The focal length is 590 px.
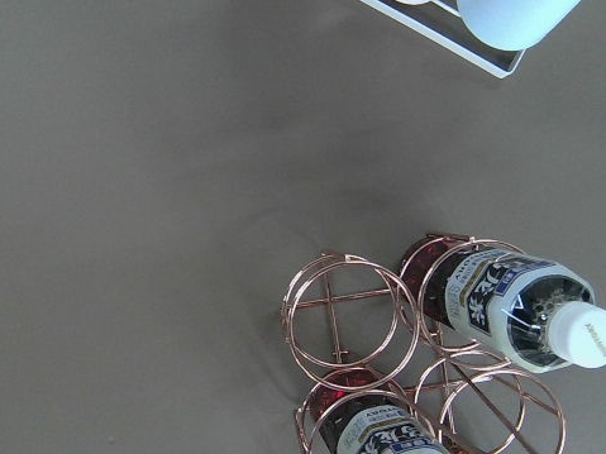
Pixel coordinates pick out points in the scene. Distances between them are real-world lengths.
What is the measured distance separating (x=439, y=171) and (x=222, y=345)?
23.4cm

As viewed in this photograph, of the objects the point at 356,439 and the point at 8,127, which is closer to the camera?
the point at 356,439

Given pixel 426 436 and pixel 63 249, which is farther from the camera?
pixel 63 249

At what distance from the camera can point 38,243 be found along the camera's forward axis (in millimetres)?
471

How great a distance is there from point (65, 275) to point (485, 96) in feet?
1.24

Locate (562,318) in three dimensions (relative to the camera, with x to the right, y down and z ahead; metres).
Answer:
(0.133, 0.047, 0.308)

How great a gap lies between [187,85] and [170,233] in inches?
4.79

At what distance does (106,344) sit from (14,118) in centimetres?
19.9

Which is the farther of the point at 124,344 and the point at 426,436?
the point at 124,344

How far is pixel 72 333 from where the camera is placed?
0.48m

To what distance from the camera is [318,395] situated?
0.47 meters

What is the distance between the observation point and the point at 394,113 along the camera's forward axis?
1.633ft

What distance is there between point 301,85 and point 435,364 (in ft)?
0.85

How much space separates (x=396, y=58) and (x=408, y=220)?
13.4cm

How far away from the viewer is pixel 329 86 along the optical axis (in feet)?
1.61

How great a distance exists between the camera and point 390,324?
0.51 m

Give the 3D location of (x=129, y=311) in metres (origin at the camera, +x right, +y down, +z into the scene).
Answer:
(-0.144, 0.070, 0.480)

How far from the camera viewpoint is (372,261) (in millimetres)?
500

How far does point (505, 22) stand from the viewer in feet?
1.30

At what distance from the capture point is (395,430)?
362 mm

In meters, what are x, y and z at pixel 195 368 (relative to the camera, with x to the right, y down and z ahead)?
(-0.090, 0.119, 0.488)
